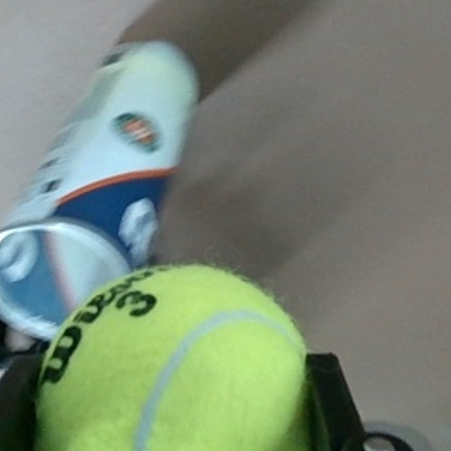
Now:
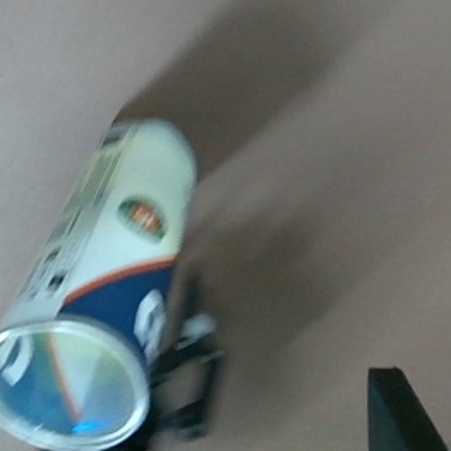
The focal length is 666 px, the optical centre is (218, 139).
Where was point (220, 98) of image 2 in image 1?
[219, 18]
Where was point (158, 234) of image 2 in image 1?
[151, 146]
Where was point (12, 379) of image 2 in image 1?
[12, 276]
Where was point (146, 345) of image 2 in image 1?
[132, 246]
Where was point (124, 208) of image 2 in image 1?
[117, 122]
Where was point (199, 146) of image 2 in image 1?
[199, 66]
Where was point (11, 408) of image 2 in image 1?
[12, 299]
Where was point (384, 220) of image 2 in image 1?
[380, 142]
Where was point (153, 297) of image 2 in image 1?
[143, 204]
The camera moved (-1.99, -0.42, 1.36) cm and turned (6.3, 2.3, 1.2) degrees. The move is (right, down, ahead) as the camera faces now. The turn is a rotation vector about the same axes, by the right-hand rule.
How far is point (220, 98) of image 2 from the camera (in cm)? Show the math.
Same point in image 1: (219, 18)
Lens distortion: small
Without the rotation = (219, 18) rotated by (-6.3, -2.3, -1.2) degrees = (191, 93)
Disparity in x = 191 - 220 = -29 px
Pixels from centre = 191 - 218 = -27 px
Depth = (focal length * move right - pixels from centre * move ahead) / disparity = (666 * (-1.99) - (-27) * 1.36) / (-29) = (-1325.34 - (-36.72)) / (-29) = -1288.62 / (-29) = 44.4 cm
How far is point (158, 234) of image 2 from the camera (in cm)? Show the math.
Same point in image 1: (151, 146)
Lens distortion: small
Without the rotation = (151, 146) rotated by (-6.3, -2.3, -1.2) degrees = (124, 222)
Disparity in x = 124 - 158 = -34 px
Pixels from centre = 124 - 218 = -94 px
Depth = (focal length * move right - pixels from centre * move ahead) / disparity = (666 * (-1.99) - (-94) * 1.36) / (-34) = (-1325.34 - (-127.84)) / (-34) = -1197.5 / (-34) = 35.2 cm
